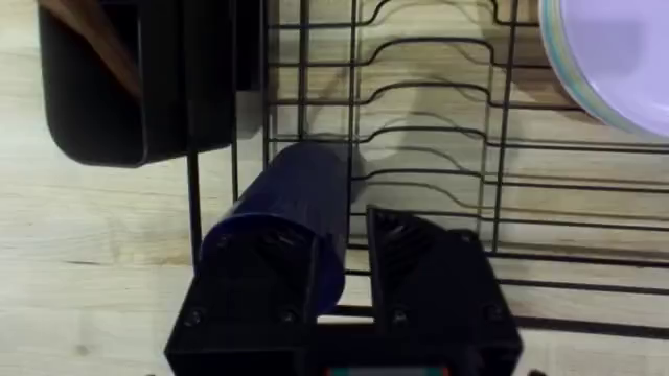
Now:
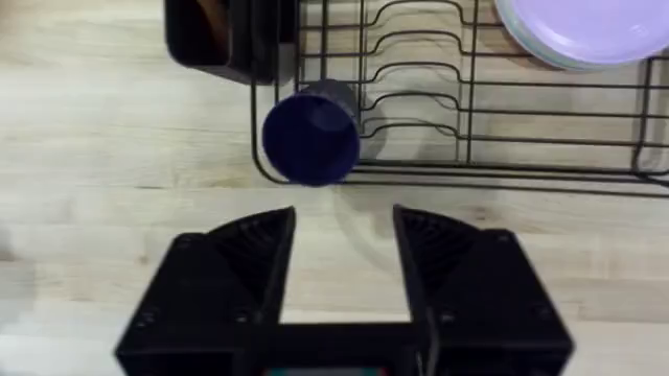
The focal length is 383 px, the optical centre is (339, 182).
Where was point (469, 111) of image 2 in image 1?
[498, 183]
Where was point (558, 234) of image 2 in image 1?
[606, 338]
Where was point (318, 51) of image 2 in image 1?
[294, 96]
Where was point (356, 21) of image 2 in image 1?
[346, 57]
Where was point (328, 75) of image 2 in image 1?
[308, 129]
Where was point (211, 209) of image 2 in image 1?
[162, 292]
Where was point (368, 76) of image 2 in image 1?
[362, 132]
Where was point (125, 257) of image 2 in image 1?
[60, 345]
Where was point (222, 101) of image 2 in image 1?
hidden
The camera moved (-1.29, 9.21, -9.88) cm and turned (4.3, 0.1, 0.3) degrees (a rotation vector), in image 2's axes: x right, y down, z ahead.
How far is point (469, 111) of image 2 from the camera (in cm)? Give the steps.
Match in image 1: (498, 183)
Lens distortion: small
With the camera's turn undone = (498, 183) rotated by (-4.3, -0.1, -0.3) degrees = (498, 211)
Shift in y = 211 − 111 = 100 px
Pixels from centre = 211 − 182 = 29 px
Depth = (focal length × move down − pixels from centre × move ahead) ÷ shift = (383 × 9.21 − 29 × (-9.88)) ÷ 100 = (3527.43 − (-286.52)) ÷ 100 = 3813.95 ÷ 100 = 38.1 cm
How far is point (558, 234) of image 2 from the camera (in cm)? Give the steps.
Match in image 1: (606, 338)
Lens distortion: small
With the camera's turn undone = (606, 338) rotated by (-4.3, -0.1, -0.3) degrees = (615, 371)
Shift in y = 371 − 234 = 137 px
Pixels from centre = 371 − 182 = 189 px
Depth = (focal length × move down − pixels from centre × move ahead) ÷ shift = (383 × 9.21 − 189 × (-9.88)) ÷ 137 = (3527.43 − (-1867.32)) ÷ 137 = 5394.75 ÷ 137 = 39.4 cm
